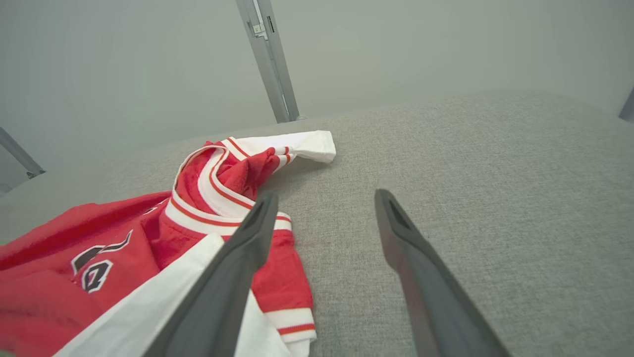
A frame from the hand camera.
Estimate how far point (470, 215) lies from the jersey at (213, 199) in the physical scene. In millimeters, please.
~210 mm

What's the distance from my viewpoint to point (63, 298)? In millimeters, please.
~161 mm

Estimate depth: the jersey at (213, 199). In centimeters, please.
~21.2 cm

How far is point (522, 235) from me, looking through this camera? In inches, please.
~6.6 in

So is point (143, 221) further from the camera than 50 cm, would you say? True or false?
false

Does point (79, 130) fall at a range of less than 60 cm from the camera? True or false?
false

